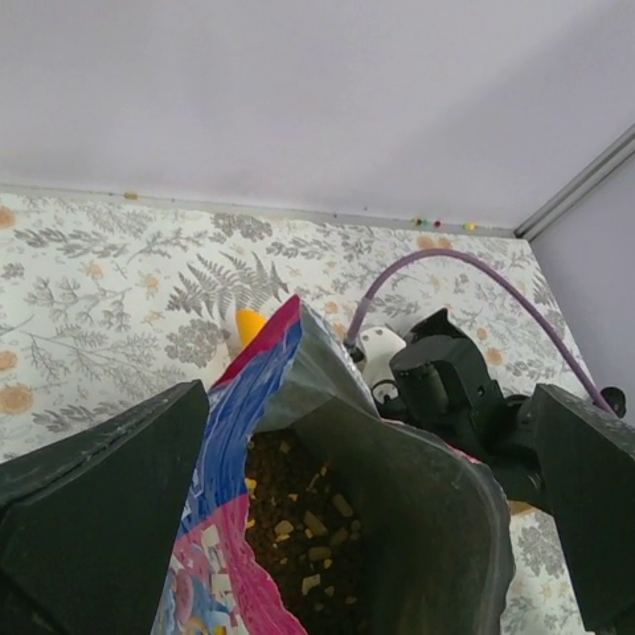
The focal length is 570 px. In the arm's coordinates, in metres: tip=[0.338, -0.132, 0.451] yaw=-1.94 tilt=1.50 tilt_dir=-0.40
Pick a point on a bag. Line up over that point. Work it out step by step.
Bag: pixel (423, 495)
Going straight down, the gripper lands at: (107, 618)
Offset right in the picture ≈ 0.141 m
Offset up in the picture ≈ 0.050 m
Picture right, in the arm's axes = (cos(yaw), sin(yaw)) = (cos(-1.94), sin(-1.94)) = (-0.361, -0.933)
Picture up, in the arm's axes = (-sin(yaw), cos(yaw)) = (0.933, -0.361)
Move = offset right × picture right + offset up × picture up = 0.141 × (-0.361, -0.933) + 0.050 × (0.933, -0.361) = (-0.004, -0.150) m
New position = tip + move = (0.338, -0.132) + (-0.004, -0.150) = (0.334, -0.282) m
Distance to move = √((-0.004)² + (-0.150)²) = 0.150 m
Lined up to begin with (within 0.02 m)? 0.150 ≥ 0.02, so no
